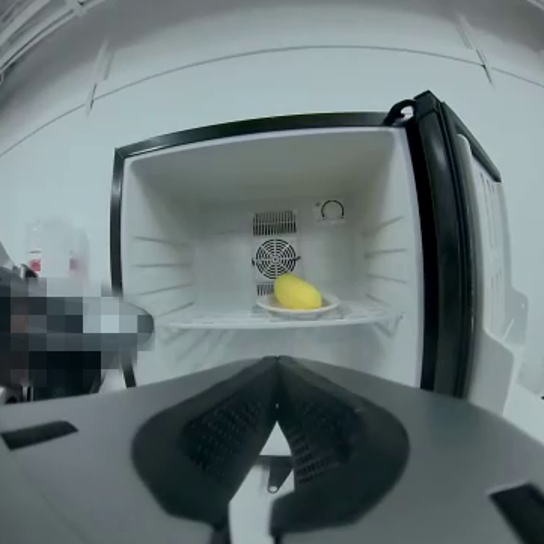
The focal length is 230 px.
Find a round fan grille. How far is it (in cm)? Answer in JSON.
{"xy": [278, 258], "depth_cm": 44.0}
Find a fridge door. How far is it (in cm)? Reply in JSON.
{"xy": [457, 250], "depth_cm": 19.1}
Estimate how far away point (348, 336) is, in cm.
43.0
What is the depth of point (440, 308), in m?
0.205
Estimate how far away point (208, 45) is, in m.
0.980
